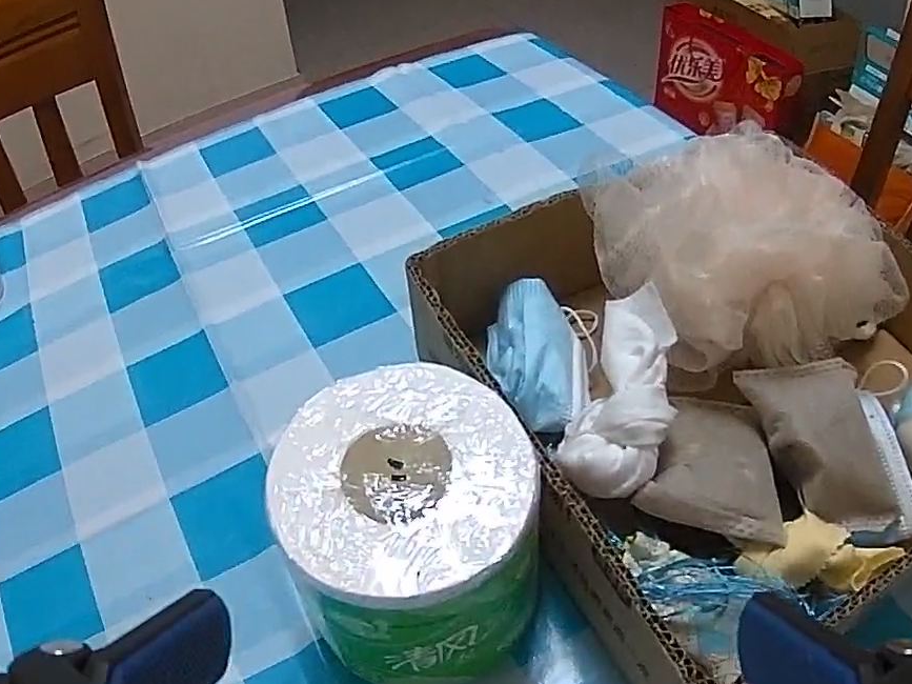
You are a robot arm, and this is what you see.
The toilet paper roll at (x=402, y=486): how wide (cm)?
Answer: 9.0 centimetres
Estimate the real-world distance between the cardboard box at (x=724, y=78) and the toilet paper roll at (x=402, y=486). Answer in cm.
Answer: 177.1 centimetres
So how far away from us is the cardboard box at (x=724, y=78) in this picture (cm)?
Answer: 171.1 centimetres
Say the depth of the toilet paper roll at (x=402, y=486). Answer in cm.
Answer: 27.1 centimetres
